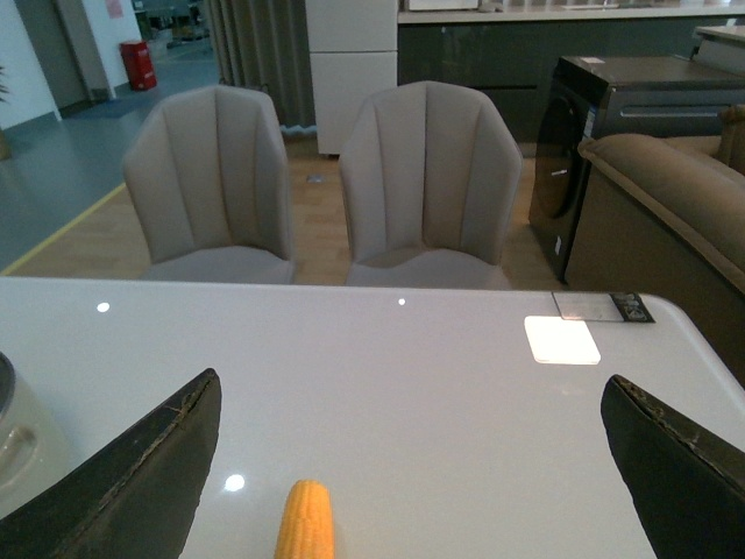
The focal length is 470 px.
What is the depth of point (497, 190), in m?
1.168
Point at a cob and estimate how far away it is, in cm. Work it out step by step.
Location: (305, 517)
Edges: (282, 519), (333, 519)
Apparent span = 333 - 282 = 51 px
True span: about 4.3 cm
Depth = focal length * true span / apparent span = 470 * 4.3 / 51 = 39.6 cm
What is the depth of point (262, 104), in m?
1.192
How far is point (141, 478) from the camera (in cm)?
7.0
